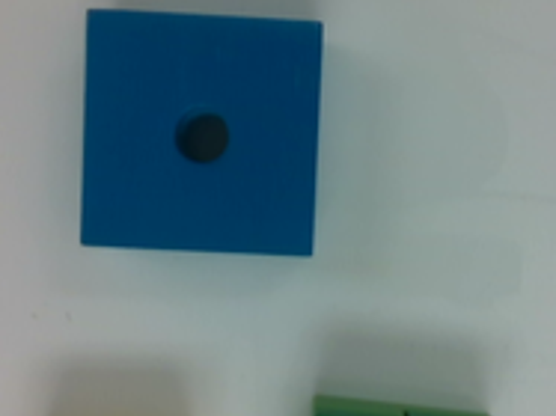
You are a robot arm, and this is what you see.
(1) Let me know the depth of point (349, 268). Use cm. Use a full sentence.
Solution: In this image, the depth of point (349, 268) is roughly 29.4 centimeters.
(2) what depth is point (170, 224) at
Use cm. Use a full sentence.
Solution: Point (170, 224) lies at roughly 26.8 centimeters from the camera.
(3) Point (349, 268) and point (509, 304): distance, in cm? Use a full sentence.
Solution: The distance separating point (349, 268) and point (509, 304) is roughly 5.4 centimeters.
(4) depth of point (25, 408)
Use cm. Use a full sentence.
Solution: The distance from the camera to point (25, 408) is 29.7 centimeters.
